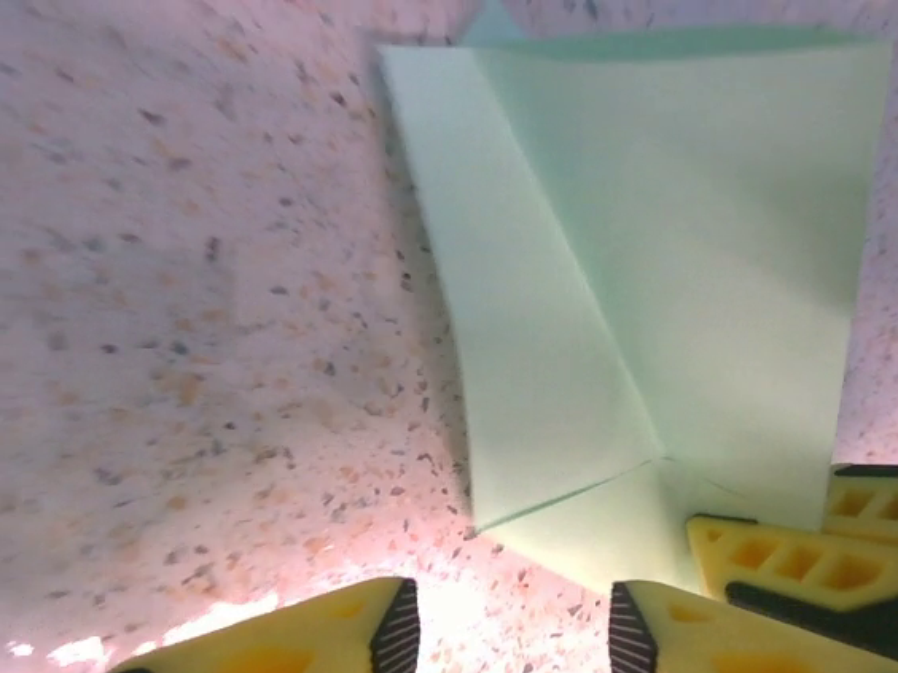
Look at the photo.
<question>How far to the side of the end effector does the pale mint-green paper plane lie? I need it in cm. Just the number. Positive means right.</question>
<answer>+1.6</answer>
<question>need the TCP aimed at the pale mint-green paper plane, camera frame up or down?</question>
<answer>up</answer>
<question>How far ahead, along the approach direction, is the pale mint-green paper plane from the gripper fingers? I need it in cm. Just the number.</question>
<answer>7.0</answer>
